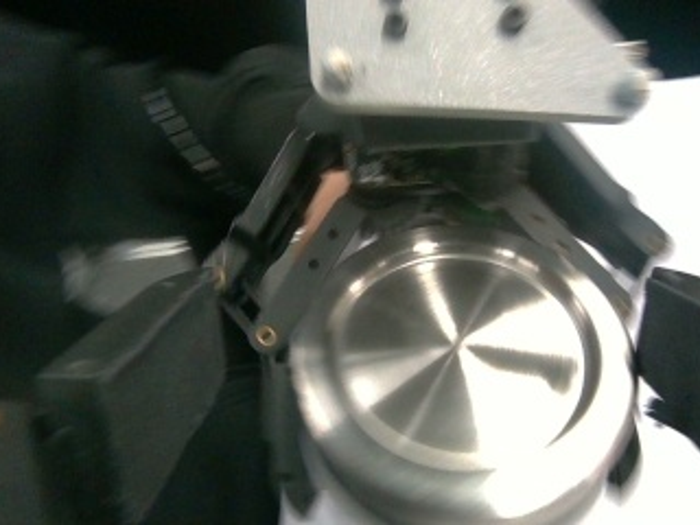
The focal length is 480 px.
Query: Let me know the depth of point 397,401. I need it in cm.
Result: Depth: 9.4 centimeters.
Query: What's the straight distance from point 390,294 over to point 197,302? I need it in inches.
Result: roughly 1.7 inches
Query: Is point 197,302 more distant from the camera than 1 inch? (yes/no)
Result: Yes.
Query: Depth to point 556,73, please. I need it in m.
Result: Roughly 0.080 meters from the viewpoint.
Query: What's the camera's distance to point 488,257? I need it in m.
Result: It's roughly 0.110 meters from the lens.
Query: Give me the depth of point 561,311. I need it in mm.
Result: Depth: 101 millimeters.
